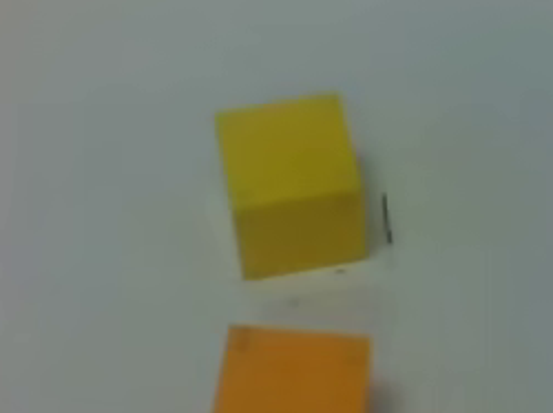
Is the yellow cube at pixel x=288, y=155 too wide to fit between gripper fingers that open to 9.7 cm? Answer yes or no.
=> no
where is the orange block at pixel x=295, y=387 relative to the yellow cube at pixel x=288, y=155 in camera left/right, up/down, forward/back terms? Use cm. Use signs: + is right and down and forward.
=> +1, +7, -5
